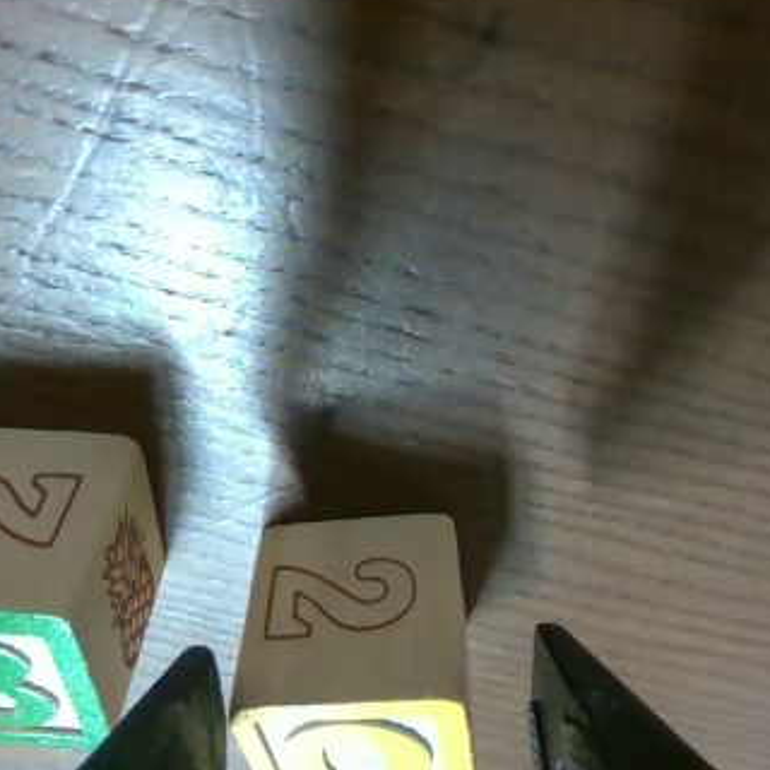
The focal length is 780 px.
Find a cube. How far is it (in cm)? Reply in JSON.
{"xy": [352, 658], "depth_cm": 9.3}
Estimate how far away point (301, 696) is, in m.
0.089
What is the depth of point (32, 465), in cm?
10.2
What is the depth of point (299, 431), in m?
0.106
